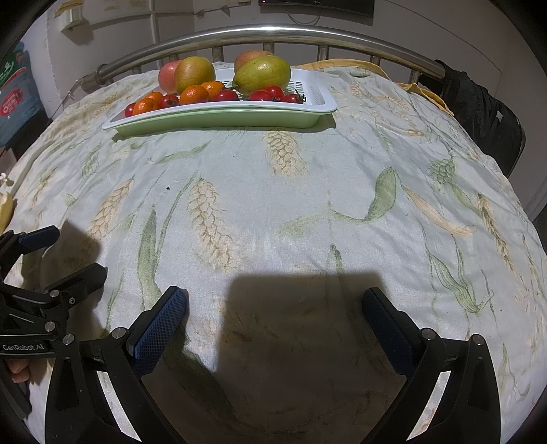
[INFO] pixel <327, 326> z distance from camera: 3.8 inches
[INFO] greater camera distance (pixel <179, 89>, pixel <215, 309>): pixel <179, 89>
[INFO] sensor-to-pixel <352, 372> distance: 3.2 inches
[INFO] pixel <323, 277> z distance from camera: 4.5 inches
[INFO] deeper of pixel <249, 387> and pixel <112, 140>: pixel <112, 140>
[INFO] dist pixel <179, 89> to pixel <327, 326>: 13.6 inches
